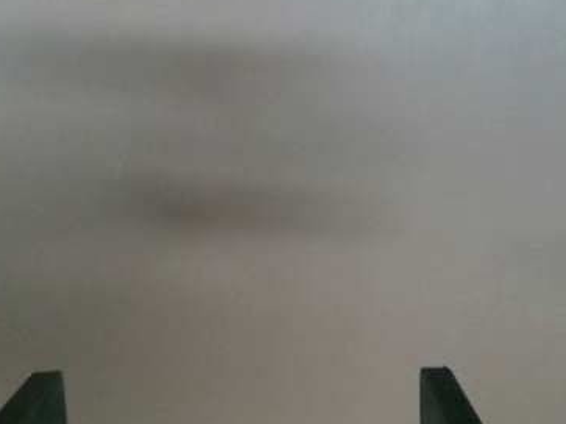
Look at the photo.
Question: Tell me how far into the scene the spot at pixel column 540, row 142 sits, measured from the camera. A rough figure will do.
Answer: Its depth is about 0.36 m.

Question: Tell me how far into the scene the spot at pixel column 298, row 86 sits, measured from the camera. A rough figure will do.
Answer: Its depth is about 0.36 m.

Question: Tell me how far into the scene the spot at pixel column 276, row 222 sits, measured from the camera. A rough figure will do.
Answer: Its depth is about 0.39 m.

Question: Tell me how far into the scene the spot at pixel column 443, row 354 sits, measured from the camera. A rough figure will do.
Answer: Its depth is about 0.41 m.

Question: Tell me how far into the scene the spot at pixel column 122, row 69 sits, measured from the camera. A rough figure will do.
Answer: Its depth is about 0.36 m.

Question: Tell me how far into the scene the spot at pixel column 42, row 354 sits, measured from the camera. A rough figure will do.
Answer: Its depth is about 0.43 m.

